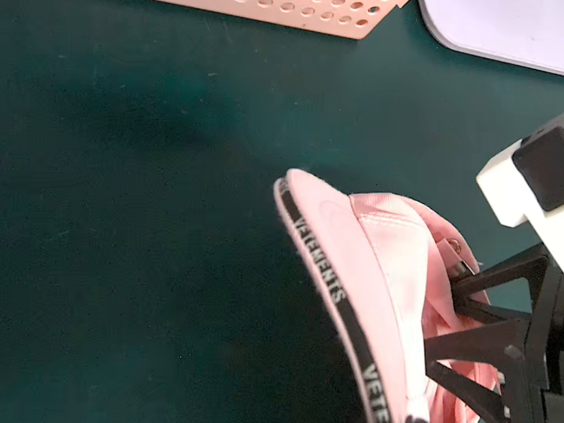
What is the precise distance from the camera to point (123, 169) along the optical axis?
23.4cm

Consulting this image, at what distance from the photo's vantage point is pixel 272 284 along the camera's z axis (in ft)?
0.80

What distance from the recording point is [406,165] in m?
0.30

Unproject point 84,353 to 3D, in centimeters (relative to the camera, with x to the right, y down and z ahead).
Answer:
(-8.1, 5.8, 20.8)

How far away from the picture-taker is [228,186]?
0.25 metres

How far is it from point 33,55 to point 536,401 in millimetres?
279

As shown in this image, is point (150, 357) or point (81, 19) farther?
point (81, 19)

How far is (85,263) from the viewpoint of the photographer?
21.7 cm

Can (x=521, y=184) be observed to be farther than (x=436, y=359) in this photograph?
No

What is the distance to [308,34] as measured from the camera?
11.86 inches

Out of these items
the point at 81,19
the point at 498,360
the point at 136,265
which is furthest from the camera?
the point at 81,19

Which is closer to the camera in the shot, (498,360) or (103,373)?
(498,360)

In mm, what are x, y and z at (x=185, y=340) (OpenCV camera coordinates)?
(-44, 60, 222)

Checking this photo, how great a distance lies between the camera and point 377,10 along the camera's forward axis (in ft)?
0.92

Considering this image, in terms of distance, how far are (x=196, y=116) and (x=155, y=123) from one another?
22 millimetres

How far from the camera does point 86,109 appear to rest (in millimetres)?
236

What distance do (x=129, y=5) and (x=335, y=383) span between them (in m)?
0.23

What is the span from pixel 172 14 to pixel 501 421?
27.6 cm

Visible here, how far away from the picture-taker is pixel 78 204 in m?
0.22

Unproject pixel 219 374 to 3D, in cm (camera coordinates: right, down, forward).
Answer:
(-2.8, 7.8, 22.2)

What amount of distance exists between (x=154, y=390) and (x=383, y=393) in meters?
0.16

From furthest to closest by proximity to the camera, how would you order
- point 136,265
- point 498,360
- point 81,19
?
point 81,19 > point 136,265 > point 498,360

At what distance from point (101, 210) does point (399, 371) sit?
179 mm
